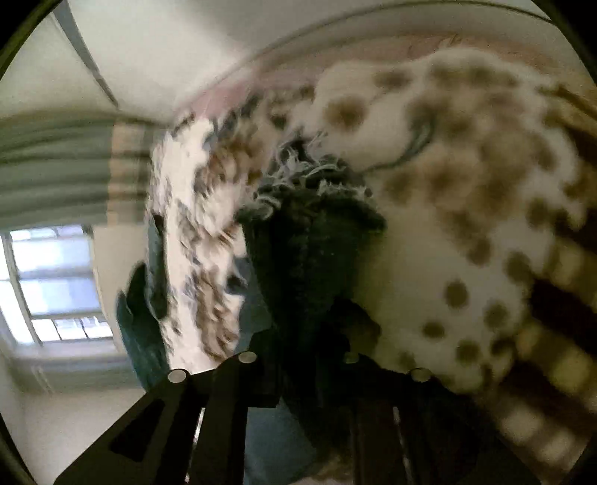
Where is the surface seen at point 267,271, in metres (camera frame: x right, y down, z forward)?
(-0.014, 0.008, 0.101)

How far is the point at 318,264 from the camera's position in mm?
99

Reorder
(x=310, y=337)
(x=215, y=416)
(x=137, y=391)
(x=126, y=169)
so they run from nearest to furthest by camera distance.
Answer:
1. (x=215, y=416)
2. (x=310, y=337)
3. (x=126, y=169)
4. (x=137, y=391)

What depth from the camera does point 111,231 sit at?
1167mm

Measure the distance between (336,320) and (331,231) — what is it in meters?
0.043

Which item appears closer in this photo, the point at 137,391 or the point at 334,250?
the point at 334,250

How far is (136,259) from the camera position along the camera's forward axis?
1.426 meters

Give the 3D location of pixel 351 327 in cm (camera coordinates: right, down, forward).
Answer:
(2.6, 3.6, 10.5)

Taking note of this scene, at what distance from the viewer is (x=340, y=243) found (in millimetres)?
99

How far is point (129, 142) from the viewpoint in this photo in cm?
100.4

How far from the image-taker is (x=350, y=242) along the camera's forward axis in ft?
0.326

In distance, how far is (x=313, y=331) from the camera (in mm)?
94

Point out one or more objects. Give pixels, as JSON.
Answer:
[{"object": "window", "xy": [49, 283]}, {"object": "pale curtain", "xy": [56, 168]}, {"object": "frayed hem", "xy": [298, 175]}]

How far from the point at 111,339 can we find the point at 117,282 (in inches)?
25.79

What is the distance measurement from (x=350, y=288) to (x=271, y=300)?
40 millimetres

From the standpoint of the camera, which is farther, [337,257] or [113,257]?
[113,257]

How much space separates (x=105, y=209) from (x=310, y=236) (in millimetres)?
1647

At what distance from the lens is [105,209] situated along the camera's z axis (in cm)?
108.6
